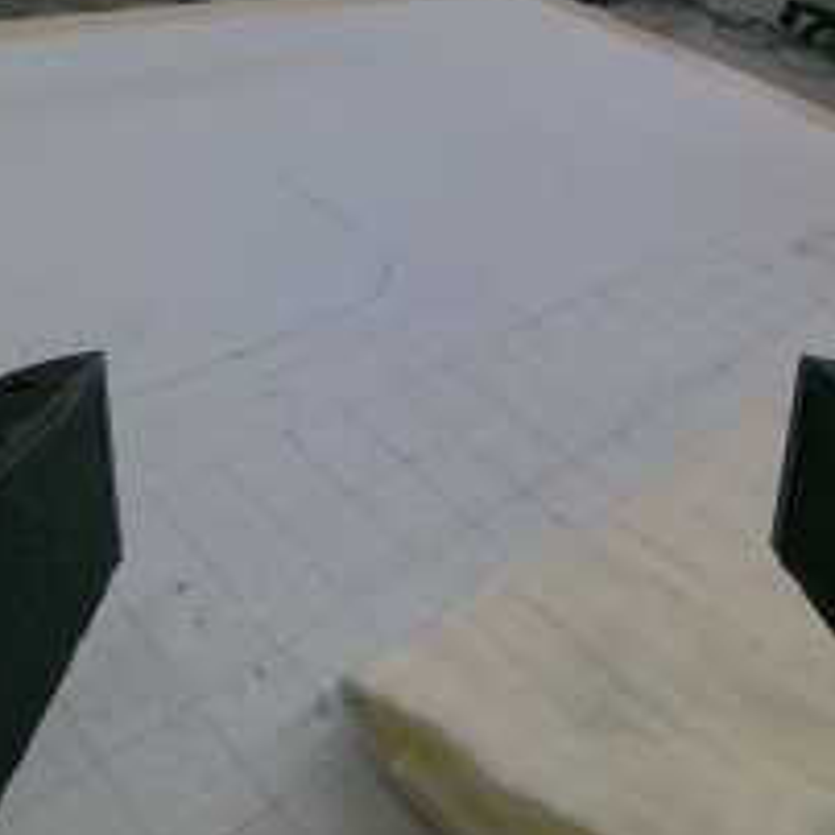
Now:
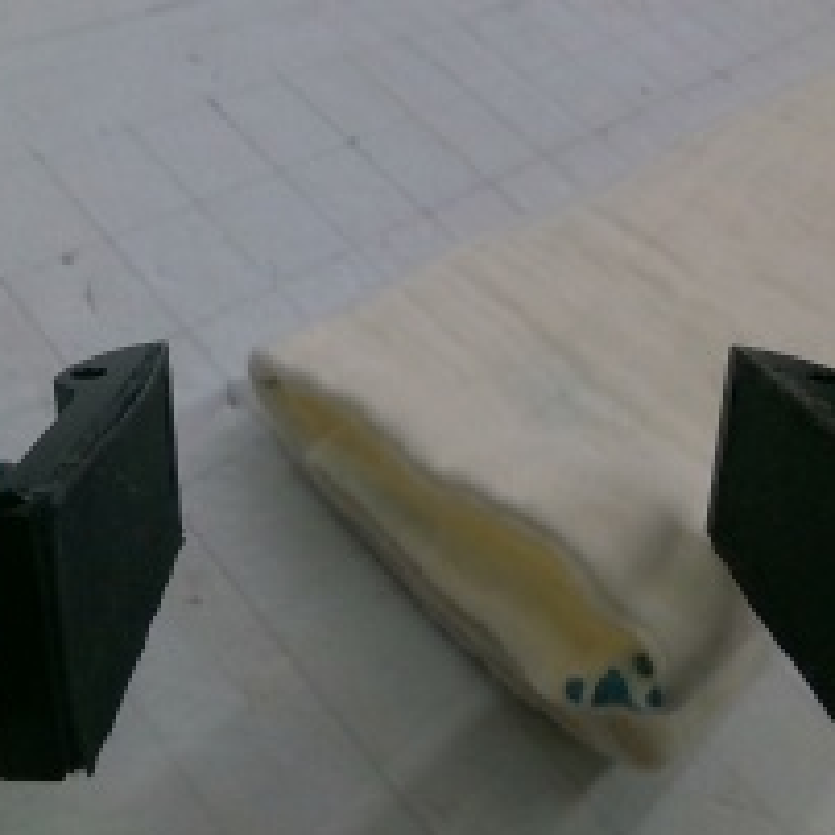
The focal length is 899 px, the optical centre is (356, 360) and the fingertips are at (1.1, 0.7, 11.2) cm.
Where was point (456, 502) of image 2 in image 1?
[522, 815]
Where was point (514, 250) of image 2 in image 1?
[552, 569]
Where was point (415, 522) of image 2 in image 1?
[487, 826]
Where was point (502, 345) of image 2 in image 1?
[548, 660]
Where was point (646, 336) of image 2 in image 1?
[670, 644]
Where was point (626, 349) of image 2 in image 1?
[661, 651]
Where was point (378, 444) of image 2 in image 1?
[453, 760]
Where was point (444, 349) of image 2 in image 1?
[503, 661]
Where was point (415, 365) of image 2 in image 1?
[479, 679]
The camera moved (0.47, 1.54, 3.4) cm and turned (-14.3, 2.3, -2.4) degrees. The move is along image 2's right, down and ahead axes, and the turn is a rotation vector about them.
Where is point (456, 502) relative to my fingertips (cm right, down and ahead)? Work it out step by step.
Match in image 1: (522, 815)
Lens distortion: too large to triangulate
Depth ≈ 10.2 cm
Right of the camera = (x − centre x) × depth / focal length = (456 − 356) × 10.2 / 899 = 1.1 cm
Down from the camera = (y − centre y) × depth / focal length = (502 − 360) × 10.2 / 899 = 1.6 cm
Offset = (right, down, depth) − fingertips = (1.1, 1.6, 10.2) − (1.1, 0.7, 11.2) = (0.0, 0.9, -1.0) cm
Would the fingertips close on that exact spot? yes
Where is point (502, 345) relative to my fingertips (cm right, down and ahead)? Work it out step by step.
Match in image 1: (548, 660)
Lens distortion: small
Corrected for the turn = (548, 660) rotated by (14.3, -2.3, 2.4) degrees = (494, 431)
Parallax in y = 431 − 345 = 86 px
Pixels from centre = 431 − 360 = 71 px
Depth = (focal length × move down − pixels from centre × move ahead) / parallax = (899 × 1.54 − 71 × 3.4) / 86 = (1384.46 − 241.4) / 86 = 1143.06 / 86 = 13.3 cm
Right of the camera = (x − centre x) × depth / focal length = (502 − 356) × 13.3 / 899 = 2.2 cm
Down from the camera = (y − centre y) × depth / focal length = (345 − 360) × 13.3 / 899 = -0.2 cm
Offset = (right, down, depth) − fingertips = (2.2, -0.2, 13.3) − (1.1, 0.7, 11.2) = (1.1, -0.9, 2.1) cm
Would the fingertips close on that exact spot? no
